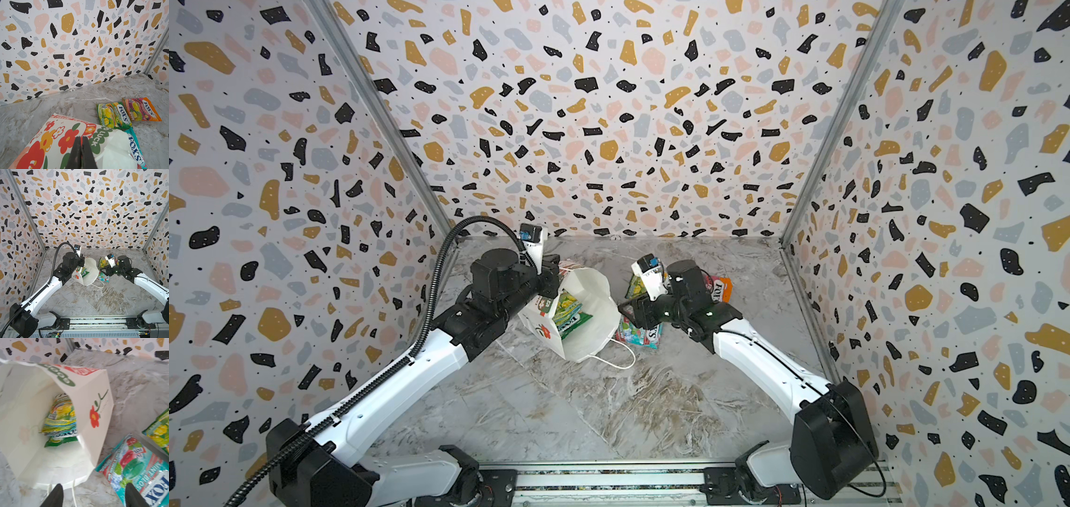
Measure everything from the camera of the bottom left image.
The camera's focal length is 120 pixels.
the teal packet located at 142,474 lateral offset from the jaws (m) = right: 0.108
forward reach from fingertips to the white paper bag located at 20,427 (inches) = 6.5
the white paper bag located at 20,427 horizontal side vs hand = left
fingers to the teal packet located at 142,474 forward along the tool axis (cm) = 11.5
